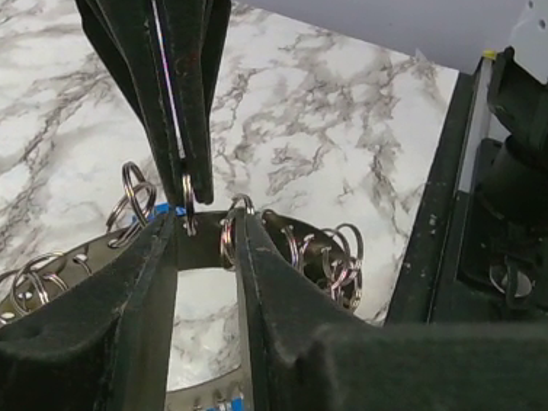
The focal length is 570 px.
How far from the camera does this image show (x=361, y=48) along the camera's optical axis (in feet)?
2.262

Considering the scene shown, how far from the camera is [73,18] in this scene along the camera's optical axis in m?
0.628

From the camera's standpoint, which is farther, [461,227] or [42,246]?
[461,227]

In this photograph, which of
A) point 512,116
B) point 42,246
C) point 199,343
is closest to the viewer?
point 199,343

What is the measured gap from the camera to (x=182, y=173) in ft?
0.510

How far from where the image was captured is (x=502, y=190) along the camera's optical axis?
0.469 meters

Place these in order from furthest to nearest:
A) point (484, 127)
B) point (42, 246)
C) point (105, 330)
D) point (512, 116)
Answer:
1. point (484, 127)
2. point (512, 116)
3. point (42, 246)
4. point (105, 330)

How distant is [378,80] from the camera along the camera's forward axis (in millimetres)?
637

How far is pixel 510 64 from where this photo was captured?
40.7 centimetres

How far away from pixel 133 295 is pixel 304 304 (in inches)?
1.08

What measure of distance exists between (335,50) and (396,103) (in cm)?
11.7

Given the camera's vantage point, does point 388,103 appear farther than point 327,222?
Yes

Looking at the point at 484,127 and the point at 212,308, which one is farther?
the point at 484,127

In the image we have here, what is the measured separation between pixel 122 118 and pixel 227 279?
0.201 m

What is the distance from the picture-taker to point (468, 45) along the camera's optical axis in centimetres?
72.5

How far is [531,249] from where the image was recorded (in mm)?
460

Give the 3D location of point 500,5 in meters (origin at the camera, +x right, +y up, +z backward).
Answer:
(0.272, 0.241, -0.683)

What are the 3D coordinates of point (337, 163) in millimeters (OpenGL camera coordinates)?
(56, 38, -512)

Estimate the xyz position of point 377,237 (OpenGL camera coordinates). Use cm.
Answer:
(7.9, -2.4, -45.3)

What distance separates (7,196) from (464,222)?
0.361 meters

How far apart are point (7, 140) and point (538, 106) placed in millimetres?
406

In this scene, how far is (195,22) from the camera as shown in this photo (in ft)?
0.457

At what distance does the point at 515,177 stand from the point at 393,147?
12.3 centimetres
